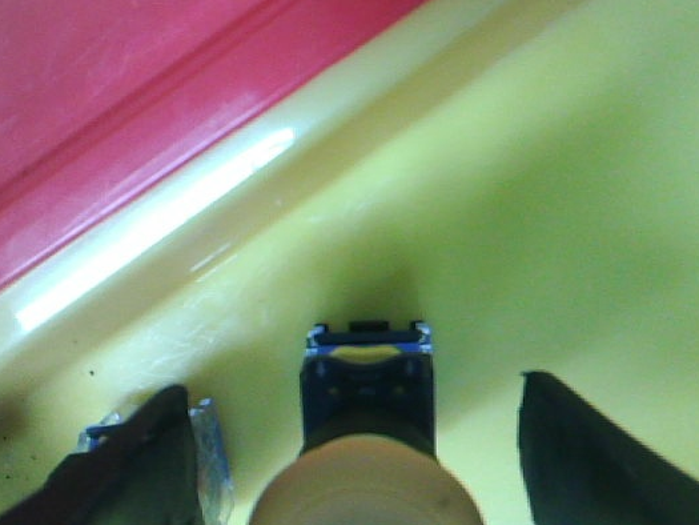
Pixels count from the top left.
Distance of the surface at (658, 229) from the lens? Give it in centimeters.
16.8 centimeters or so.
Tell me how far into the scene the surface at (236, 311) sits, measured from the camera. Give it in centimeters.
Approximately 17.7 centimeters.
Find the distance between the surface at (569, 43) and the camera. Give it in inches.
Maybe 6.3 inches.
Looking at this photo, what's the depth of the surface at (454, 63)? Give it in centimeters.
Maybe 14.5 centimeters.
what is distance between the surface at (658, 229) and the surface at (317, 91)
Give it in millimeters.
Approximately 95 millimeters.
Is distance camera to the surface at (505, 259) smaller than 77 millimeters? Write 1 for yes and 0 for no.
0
